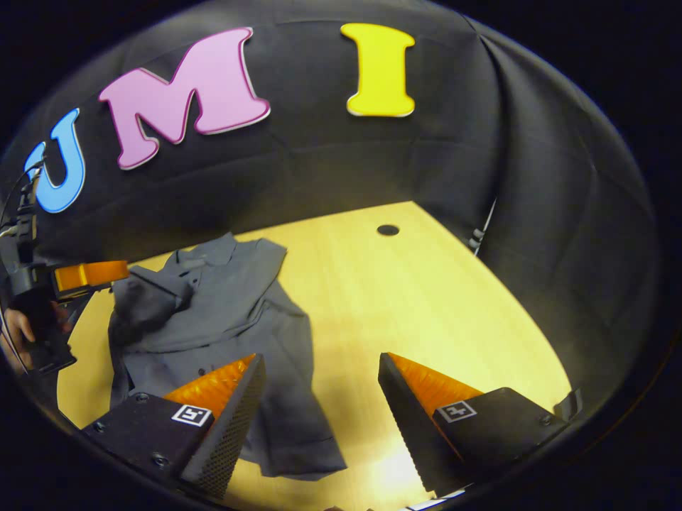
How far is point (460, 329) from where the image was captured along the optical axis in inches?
11.61

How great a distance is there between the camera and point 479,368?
0.232 meters

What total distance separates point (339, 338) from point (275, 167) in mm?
433

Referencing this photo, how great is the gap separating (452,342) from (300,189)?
0.505 m

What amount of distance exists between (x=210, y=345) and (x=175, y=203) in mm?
418

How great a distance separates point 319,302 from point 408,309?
152 millimetres

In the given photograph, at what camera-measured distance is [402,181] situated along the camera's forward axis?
61.0cm

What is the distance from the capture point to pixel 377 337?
1.019 feet

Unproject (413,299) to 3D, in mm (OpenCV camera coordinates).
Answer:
(124, 82, 365)

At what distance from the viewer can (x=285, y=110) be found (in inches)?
14.68

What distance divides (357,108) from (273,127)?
0.190 meters

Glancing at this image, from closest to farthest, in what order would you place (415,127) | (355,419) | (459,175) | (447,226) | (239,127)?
(355,419)
(239,127)
(415,127)
(459,175)
(447,226)

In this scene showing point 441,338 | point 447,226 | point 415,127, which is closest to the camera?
point 441,338

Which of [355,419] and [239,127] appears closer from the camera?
[355,419]

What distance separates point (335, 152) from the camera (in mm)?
489

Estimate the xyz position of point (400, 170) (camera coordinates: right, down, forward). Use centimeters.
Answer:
(16.7, -26.4, 57.6)

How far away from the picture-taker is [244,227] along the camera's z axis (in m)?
0.598

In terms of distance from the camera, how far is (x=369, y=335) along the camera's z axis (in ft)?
1.038

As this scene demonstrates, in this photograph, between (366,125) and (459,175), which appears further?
(459,175)

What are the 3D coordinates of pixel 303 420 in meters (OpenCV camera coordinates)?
(-0.038, 0.223, 0.202)

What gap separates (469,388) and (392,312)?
0.267m

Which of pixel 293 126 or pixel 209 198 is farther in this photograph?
pixel 209 198

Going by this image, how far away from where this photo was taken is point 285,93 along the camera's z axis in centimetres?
34.0
